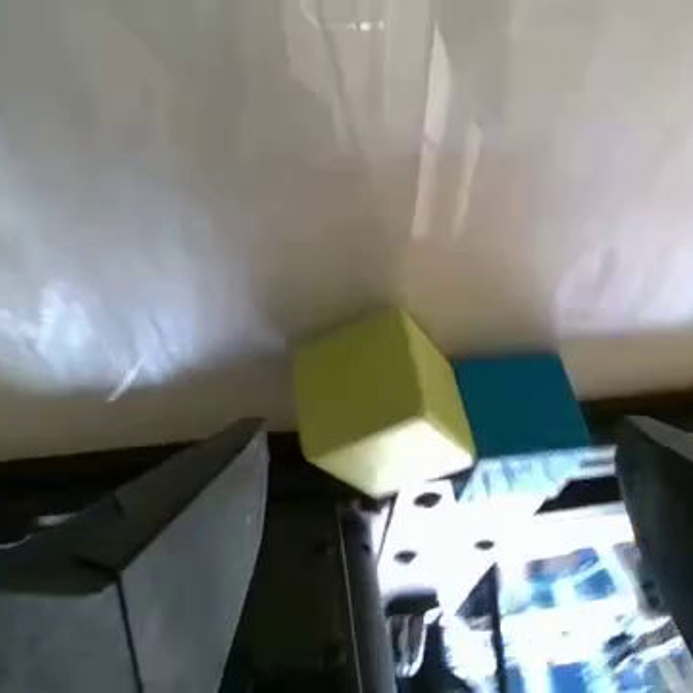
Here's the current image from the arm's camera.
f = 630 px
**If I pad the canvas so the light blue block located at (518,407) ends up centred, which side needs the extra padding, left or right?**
Right.

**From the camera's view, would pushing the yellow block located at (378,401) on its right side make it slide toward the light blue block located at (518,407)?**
No.

